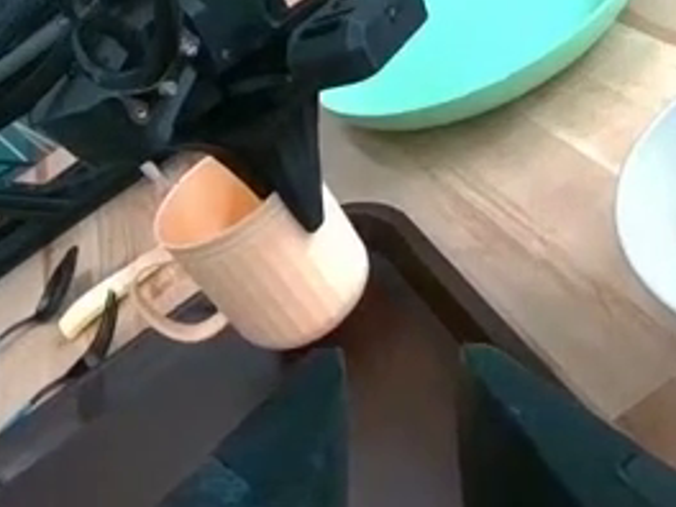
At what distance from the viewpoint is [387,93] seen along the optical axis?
0.593 metres

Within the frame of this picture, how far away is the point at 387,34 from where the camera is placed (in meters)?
0.307

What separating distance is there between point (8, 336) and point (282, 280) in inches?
12.94

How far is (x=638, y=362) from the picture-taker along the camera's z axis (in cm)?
35.4

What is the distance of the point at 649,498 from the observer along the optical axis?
0.066 meters

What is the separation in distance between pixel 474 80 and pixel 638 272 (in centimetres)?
28.5

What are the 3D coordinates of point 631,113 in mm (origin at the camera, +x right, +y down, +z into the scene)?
(163, -78, 466)

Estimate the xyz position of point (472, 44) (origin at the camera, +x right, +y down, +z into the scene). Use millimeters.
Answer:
(95, -148, 589)

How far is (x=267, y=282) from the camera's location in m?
0.406

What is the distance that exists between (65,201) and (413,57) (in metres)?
0.326

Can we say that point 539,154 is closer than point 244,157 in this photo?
No

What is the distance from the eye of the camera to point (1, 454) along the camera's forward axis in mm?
509

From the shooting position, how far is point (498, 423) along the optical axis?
0.083 meters

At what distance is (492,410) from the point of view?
0.085m

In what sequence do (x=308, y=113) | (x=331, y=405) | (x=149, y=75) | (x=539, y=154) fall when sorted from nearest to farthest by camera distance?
(x=331, y=405), (x=149, y=75), (x=308, y=113), (x=539, y=154)

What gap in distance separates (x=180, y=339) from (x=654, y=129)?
294 millimetres

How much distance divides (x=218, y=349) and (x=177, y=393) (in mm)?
35

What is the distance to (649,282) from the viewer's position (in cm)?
29.3

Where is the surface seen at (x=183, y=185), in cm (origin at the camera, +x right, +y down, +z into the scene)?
(-8.3, -3.7, 44.5)

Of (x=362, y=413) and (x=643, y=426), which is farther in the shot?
(x=362, y=413)

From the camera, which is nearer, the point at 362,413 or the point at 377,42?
the point at 377,42

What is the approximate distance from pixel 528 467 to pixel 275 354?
0.397m

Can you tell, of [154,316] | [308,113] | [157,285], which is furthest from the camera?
[157,285]
